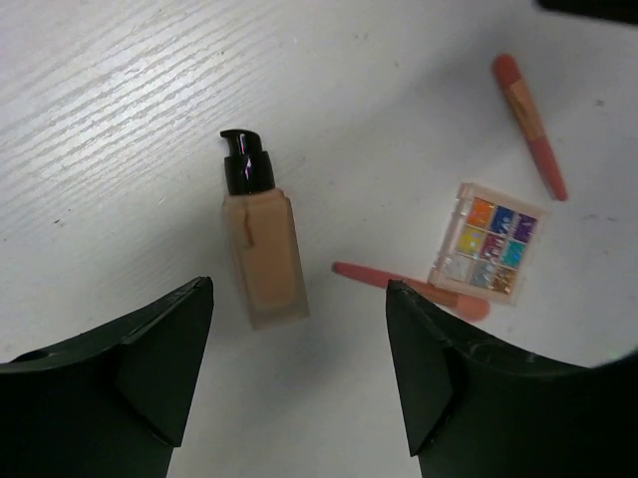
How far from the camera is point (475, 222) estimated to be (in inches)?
10.10

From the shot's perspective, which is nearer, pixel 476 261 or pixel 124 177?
pixel 124 177

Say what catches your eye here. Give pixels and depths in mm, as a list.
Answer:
- multicolour palette (486,249): 264 mm

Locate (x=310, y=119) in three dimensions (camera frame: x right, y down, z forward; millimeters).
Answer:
(-1, -68, 215)

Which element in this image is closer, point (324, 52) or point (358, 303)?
point (324, 52)

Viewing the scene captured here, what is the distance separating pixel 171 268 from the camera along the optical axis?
211 millimetres

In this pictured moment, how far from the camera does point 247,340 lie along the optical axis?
0.232 m

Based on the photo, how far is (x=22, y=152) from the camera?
18.0 centimetres

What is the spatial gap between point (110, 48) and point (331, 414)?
246 mm

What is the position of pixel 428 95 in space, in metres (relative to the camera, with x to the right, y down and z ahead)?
(0.070, -0.088, 0.232)

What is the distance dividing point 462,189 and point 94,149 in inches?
8.39

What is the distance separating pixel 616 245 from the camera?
0.305 m

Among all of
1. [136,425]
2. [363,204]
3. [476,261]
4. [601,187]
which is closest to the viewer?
[136,425]

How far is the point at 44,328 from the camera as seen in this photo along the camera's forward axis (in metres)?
0.199

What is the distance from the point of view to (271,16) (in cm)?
19.8

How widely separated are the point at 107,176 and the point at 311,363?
159mm

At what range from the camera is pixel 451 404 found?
78 mm

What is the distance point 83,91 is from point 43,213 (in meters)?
0.062
